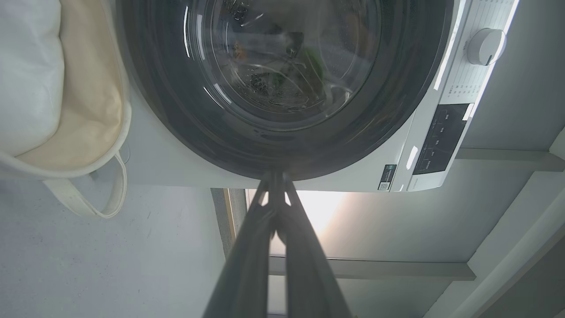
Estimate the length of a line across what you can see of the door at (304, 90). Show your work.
Physical size ~ 47.1 cm
Endpoints: (140, 90), (426, 90)
Size in pixels = 426 - 140 = 286 px
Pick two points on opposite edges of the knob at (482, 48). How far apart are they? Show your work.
Physical size ~ 5.2 cm
Endpoints: (477, 64), (490, 28)
Size in pixels = sqrt((490 - 477)**2 + (64 - 28)**2) = 38 px
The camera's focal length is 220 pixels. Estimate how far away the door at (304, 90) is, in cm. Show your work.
Depth = focal length * physical size / size in pixels = 220 * 47.1 / 286 = 36.2 cm
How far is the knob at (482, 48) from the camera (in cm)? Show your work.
Depth = focal length * physical size / size in pixels = 220 * 5.2 / 38 = 30.1 cm
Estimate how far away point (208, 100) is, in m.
0.402
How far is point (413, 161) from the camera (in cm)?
43.5
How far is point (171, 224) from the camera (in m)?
0.936
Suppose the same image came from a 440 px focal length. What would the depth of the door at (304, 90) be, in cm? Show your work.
Depth = focal length * physical size / size in pixels = 440 * 47.1 / 286 = 72.5 cm
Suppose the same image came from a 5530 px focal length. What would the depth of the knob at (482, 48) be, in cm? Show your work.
Depth = focal length * physical size / size in pixels = 5530 * 5.2 / 38 = 756.7 cm
